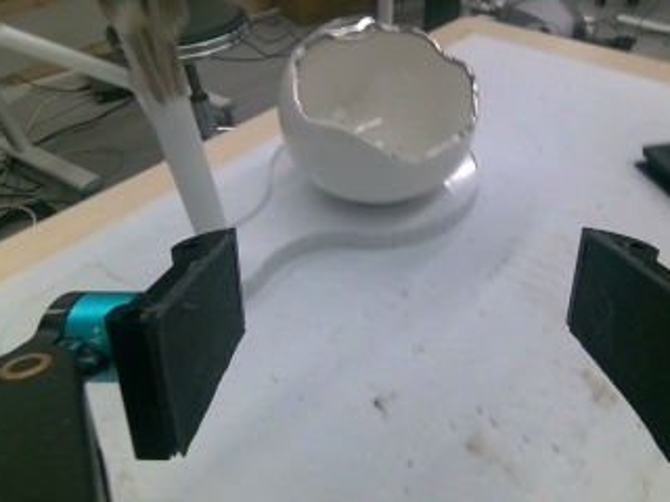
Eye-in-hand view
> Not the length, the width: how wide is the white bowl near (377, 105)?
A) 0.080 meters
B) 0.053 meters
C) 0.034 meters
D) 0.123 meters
D)
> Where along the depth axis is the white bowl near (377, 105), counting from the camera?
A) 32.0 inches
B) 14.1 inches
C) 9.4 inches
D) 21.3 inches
B)
